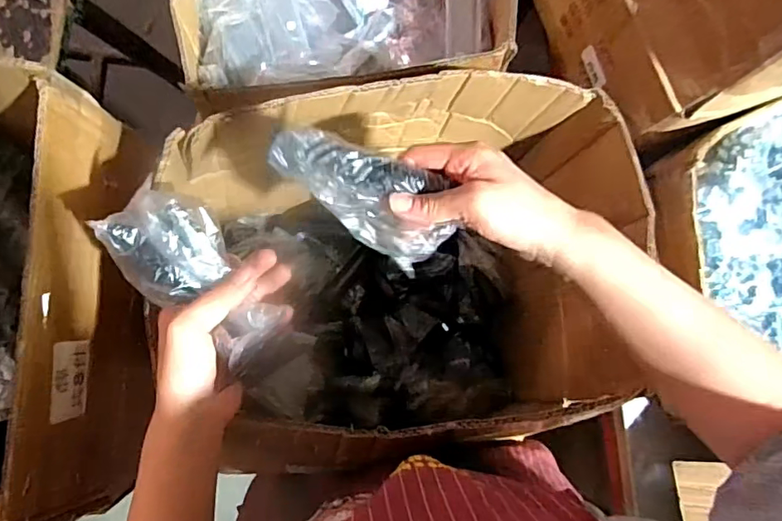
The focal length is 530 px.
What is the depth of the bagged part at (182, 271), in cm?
38.9
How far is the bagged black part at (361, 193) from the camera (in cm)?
41.4
